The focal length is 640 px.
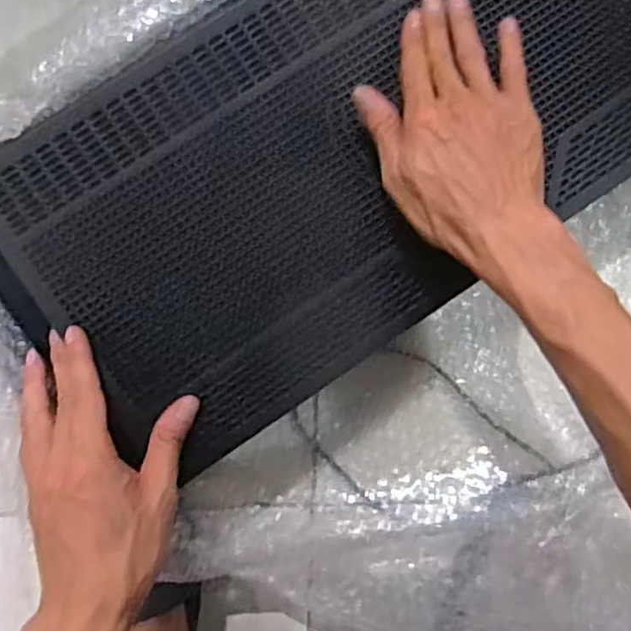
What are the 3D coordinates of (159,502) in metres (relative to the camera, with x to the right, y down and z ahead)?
(-0.085, 0.102, 0.398)

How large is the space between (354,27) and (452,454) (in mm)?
325

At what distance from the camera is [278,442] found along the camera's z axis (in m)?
0.51

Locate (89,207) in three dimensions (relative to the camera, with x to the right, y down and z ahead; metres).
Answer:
(-0.139, -0.070, 0.414)

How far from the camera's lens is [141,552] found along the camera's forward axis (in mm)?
387

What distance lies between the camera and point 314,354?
0.43m

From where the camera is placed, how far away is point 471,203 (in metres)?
0.34

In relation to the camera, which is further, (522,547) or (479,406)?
(479,406)

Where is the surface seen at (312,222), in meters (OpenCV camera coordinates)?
(0.000, -0.061, 0.415)

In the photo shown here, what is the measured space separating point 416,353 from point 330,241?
0.13 metres

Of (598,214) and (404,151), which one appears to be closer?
(404,151)

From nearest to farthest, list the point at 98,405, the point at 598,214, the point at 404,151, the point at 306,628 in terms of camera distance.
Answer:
the point at 404,151
the point at 98,405
the point at 598,214
the point at 306,628

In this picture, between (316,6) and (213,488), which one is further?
(213,488)

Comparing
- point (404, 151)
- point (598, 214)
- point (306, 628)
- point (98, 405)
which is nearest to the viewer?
point (404, 151)

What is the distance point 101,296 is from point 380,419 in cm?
22.2

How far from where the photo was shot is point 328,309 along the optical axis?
1.387 ft

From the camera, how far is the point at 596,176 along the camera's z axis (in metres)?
0.40

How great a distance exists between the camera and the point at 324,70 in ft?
1.29

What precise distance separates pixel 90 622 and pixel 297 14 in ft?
1.18

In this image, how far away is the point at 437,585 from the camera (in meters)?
0.44

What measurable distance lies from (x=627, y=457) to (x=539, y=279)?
0.10m

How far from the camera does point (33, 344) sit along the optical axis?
437 millimetres

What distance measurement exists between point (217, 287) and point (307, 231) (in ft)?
0.22
